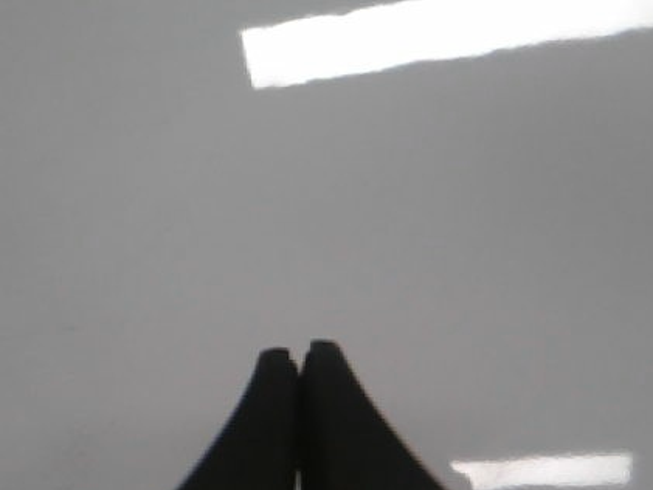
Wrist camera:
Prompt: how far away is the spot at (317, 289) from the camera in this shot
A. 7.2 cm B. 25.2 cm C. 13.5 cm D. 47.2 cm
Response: B. 25.2 cm

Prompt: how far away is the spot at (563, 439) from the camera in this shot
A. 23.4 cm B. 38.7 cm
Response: A. 23.4 cm

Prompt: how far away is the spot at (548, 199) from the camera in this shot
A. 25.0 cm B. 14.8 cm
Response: A. 25.0 cm

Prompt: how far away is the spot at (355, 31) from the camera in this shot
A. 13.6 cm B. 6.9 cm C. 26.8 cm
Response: C. 26.8 cm

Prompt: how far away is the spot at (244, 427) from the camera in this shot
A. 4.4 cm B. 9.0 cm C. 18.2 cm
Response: B. 9.0 cm

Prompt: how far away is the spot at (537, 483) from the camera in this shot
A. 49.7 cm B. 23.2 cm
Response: B. 23.2 cm

